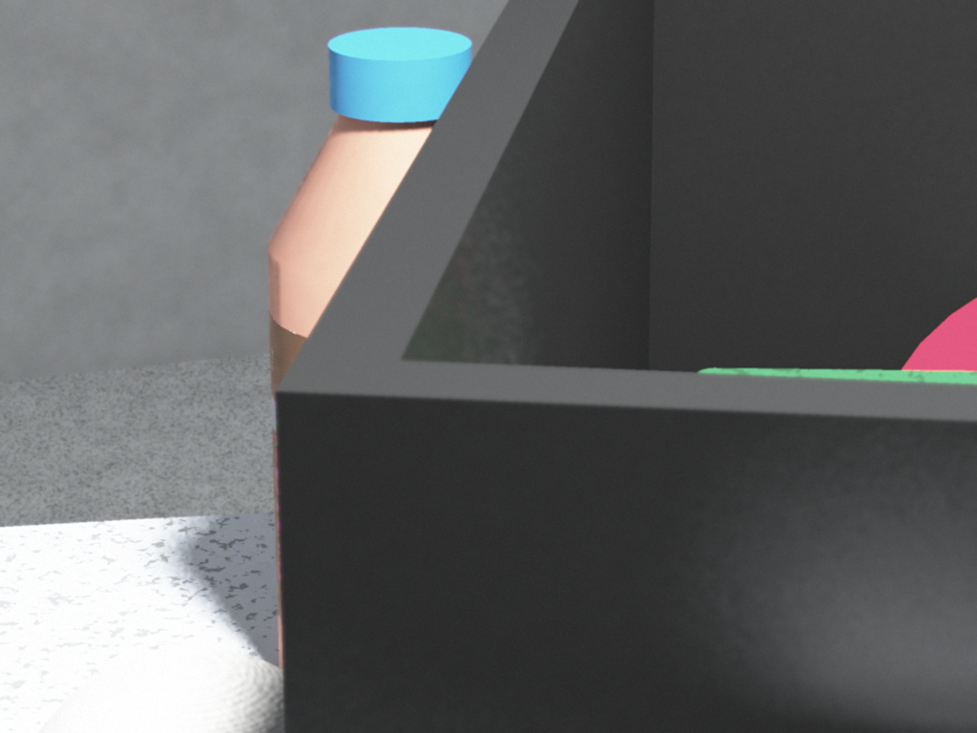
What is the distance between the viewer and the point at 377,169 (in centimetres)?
63.2

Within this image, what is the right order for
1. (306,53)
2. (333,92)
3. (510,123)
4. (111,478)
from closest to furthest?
(510,123) → (333,92) → (111,478) → (306,53)

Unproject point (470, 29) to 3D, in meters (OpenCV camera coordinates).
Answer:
(-0.020, -0.388, 3.507)

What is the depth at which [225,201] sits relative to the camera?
11.414 ft

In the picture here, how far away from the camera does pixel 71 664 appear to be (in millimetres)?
687

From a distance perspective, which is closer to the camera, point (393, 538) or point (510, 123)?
point (393, 538)

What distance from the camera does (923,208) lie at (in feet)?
2.413

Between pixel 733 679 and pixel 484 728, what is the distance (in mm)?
31

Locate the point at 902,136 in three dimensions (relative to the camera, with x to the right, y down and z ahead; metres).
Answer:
(0.099, -0.055, 0.730)

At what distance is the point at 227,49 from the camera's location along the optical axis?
11.231ft

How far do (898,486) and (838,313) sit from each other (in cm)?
40.2

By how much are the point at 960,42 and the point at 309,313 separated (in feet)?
0.602

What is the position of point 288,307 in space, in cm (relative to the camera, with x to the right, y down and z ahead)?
(-4.2, -1.2, 64.2)

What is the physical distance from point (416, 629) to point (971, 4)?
1.292ft

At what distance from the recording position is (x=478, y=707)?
364 millimetres

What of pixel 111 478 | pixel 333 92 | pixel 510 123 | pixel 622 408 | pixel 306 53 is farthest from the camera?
pixel 306 53

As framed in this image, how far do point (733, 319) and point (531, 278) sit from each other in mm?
259

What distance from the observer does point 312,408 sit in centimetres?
35.4

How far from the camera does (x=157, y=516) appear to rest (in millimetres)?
3074

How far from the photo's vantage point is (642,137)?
2.329ft

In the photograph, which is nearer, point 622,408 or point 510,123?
point 622,408

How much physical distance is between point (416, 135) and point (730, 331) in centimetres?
14.6

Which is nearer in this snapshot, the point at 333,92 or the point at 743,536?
the point at 743,536
